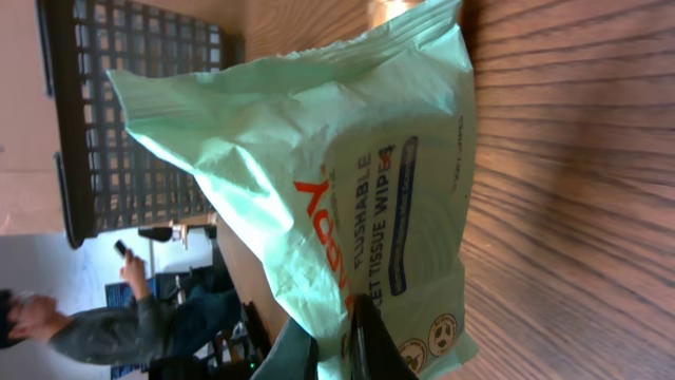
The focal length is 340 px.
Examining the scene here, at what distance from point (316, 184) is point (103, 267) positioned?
347.9 centimetres

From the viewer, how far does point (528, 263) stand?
0.156 meters

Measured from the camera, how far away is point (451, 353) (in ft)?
0.424

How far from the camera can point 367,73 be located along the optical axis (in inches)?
3.88

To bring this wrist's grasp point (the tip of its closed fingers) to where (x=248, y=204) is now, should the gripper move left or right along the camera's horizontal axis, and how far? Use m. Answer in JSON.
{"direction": "left", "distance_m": 0.017}

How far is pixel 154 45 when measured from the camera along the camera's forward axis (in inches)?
20.63

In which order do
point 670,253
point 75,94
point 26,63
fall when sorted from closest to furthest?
1. point 670,253
2. point 75,94
3. point 26,63

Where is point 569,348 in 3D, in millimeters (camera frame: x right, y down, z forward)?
(98, 67, 142)

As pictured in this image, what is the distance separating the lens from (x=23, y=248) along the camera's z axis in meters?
2.587

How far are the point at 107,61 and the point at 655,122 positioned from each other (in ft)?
1.985

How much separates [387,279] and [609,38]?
0.396 ft

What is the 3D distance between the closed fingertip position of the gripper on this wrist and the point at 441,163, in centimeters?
5.5

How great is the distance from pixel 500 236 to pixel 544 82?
0.073 meters

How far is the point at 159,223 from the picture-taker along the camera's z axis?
2.049 ft

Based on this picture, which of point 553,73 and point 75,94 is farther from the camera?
point 75,94

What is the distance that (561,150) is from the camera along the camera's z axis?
0.141 meters

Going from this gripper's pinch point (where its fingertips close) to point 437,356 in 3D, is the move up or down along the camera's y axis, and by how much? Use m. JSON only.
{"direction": "down", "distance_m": 0.026}

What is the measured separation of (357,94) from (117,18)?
0.562 m

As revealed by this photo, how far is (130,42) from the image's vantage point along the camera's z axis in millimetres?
506

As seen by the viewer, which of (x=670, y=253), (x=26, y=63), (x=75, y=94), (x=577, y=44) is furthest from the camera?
(x=26, y=63)

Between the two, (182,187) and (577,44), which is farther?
(182,187)

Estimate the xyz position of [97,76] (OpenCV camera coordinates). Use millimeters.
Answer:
(-345, -163, 493)

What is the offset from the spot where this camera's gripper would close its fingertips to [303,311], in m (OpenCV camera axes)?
(-0.006, -0.009, -0.023)

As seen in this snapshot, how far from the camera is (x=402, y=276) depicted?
10.9 centimetres

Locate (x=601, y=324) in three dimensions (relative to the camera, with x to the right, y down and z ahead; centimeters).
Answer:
(10.3, 5.3, 13.1)

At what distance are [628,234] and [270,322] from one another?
18.71 inches

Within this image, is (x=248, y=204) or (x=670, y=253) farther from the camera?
(x=670, y=253)
